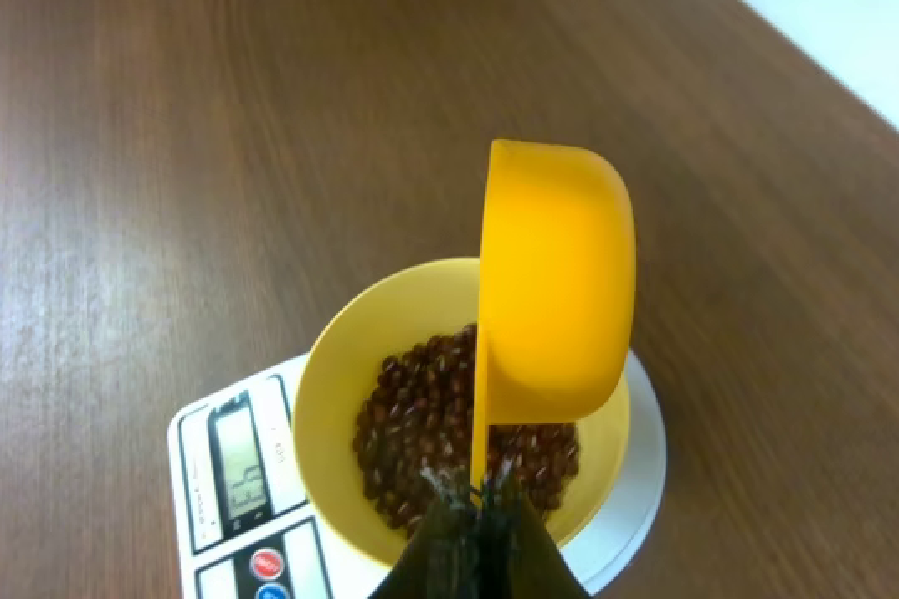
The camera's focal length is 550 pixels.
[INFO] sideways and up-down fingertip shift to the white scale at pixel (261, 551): left by 9.7 cm, down by 12.3 cm
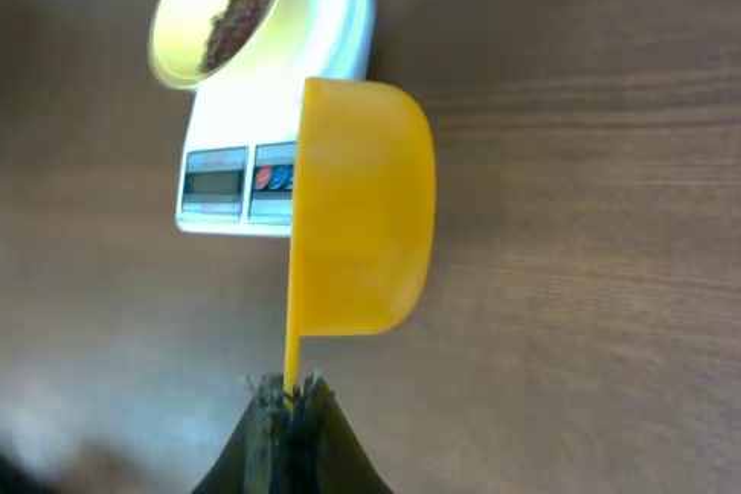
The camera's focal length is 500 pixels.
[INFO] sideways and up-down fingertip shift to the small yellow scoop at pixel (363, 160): right by 1.3 cm, up by 4.0 cm
